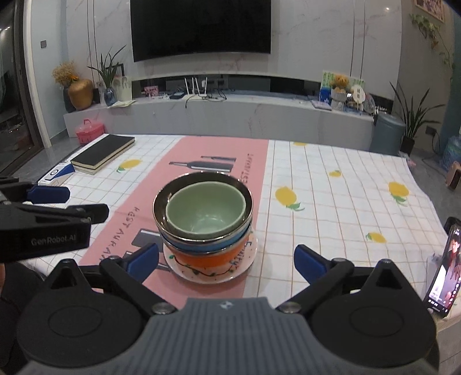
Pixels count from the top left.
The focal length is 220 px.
The green bowl seen at (204, 210) width in inches? Tell me briefly.
3.8 in or so.

Report the point-to-point distance between the painted white plate seen at (215, 275) and the green bowl seen at (204, 210). Report lengths in inches. Tell me briefly.
approx 3.6 in

